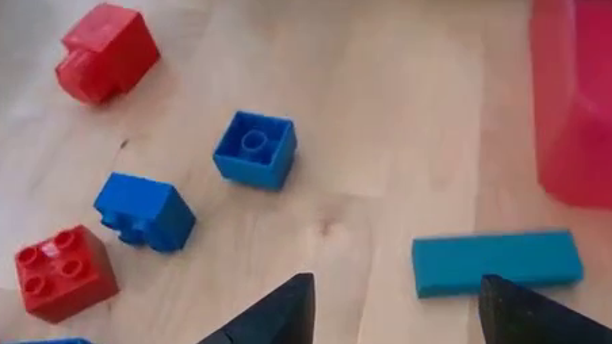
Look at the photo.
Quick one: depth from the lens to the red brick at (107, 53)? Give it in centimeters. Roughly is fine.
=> 25 cm
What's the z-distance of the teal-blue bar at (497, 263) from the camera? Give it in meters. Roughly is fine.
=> 0.19 m
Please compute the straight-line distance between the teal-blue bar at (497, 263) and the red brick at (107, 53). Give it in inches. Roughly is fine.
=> 10 in
